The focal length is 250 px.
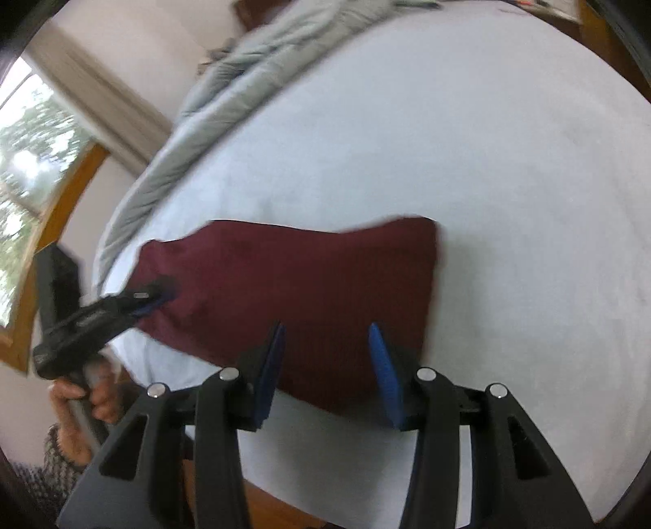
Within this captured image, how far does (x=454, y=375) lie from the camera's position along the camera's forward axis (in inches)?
6.15

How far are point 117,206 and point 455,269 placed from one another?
175.5 cm

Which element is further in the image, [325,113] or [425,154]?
[325,113]

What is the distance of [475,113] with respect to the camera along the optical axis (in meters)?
0.265

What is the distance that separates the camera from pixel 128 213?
656 millimetres

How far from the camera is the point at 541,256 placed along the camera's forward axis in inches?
6.16

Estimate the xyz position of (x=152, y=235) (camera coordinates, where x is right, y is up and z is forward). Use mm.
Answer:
(-518, 95, 613)

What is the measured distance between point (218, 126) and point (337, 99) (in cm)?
46.2

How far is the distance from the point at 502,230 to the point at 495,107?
0.231 metres

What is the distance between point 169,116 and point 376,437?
6.917 ft

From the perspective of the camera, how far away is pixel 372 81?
0.446 m

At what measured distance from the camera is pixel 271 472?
0.639 ft

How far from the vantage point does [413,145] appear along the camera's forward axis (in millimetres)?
295

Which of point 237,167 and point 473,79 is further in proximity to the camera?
point 237,167

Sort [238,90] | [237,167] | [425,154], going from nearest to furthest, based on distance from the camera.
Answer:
[425,154], [237,167], [238,90]

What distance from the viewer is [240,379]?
76mm

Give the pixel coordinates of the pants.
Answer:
[310, 285]

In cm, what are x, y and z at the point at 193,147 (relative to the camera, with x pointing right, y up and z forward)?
(-45.0, 40.8, 69.1)
